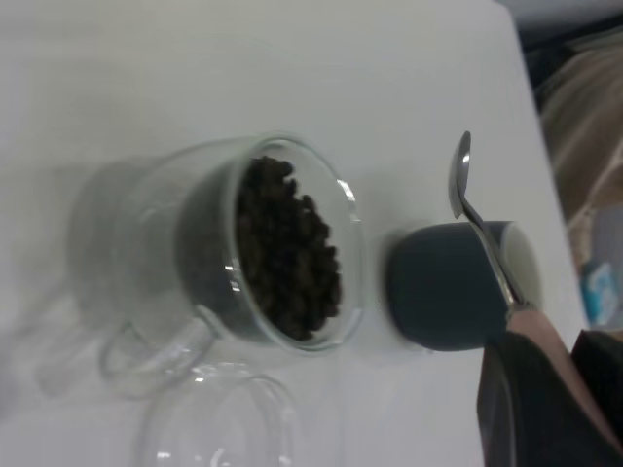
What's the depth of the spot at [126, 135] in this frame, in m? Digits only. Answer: 0.267
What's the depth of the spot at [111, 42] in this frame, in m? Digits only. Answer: 0.269
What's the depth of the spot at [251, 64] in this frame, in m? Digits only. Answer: 0.348
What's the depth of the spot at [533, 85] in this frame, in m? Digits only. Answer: 1.112
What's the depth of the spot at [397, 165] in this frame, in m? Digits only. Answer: 0.477
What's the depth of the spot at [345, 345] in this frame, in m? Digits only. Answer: 0.377
